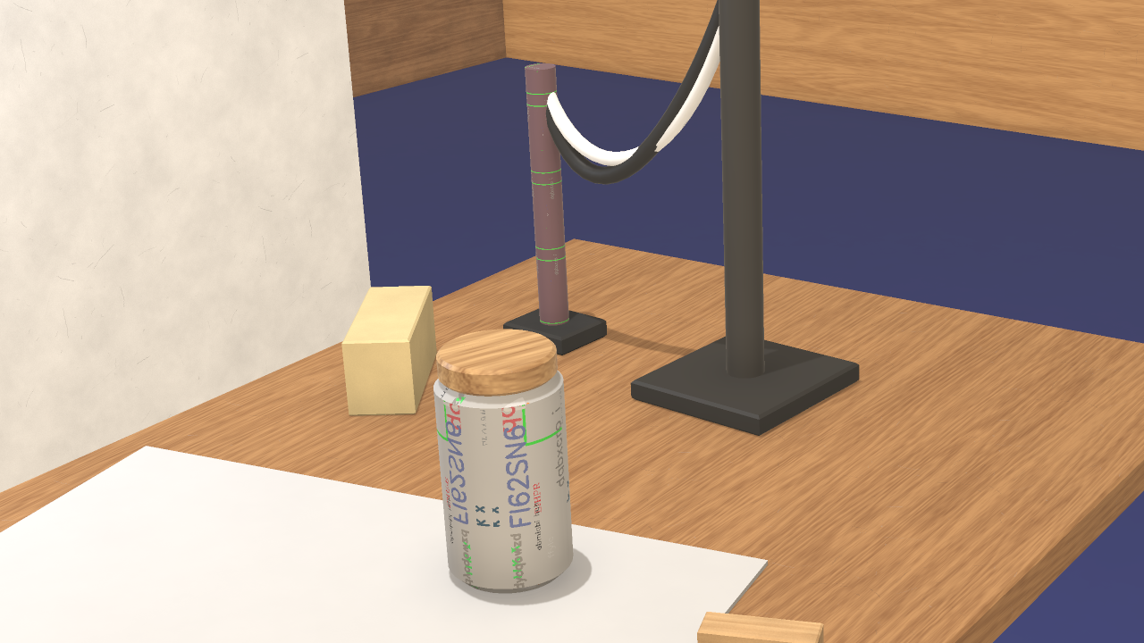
Is the spot at (525, 212) farther from the camera than the jar at (503, 460)? Yes
From where this photo was taken, how far away is the spot at (1064, 381) (meters)? 1.24
Report the depth value at the block at (390, 351). Measure in meters. 1.22
